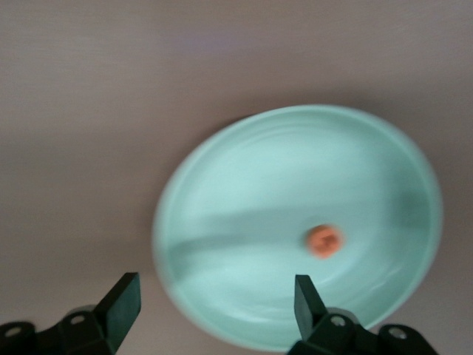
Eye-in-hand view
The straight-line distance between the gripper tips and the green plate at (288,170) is 9.2cm.
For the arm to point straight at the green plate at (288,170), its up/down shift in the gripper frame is 6.0cm up.
